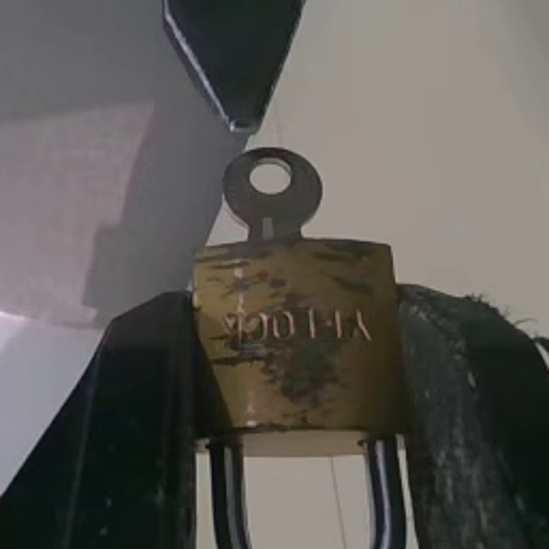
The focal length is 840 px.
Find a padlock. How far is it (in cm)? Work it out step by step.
Position in the image: (295, 315)
Edge pixels: (206, 390), (405, 384)
Apparent size = sqrt((405 - 206)**2 + (390 - 384)**2) = 199 px
Actual size ~ 2.2 cm
Distance = focal length * actual size / apparent size = 840 * 2.2 / 199 = 9.3 cm
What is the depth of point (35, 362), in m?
0.82
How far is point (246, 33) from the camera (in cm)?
14.6
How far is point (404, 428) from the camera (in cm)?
9.0
